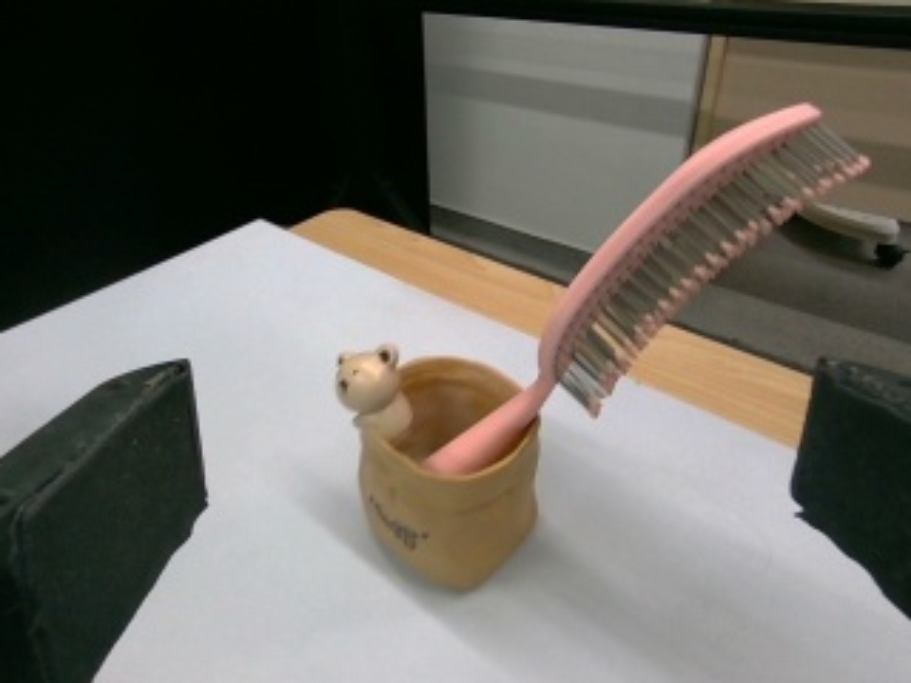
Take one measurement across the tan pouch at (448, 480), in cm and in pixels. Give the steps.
True span ≈ 9.9 cm
Endpoints: (445, 584), (452, 359)
Span in pixels = √((452 - 445)² + (584 - 359)²) = 225 px
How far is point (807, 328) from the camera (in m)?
1.453
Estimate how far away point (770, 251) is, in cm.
174.1
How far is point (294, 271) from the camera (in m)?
0.521
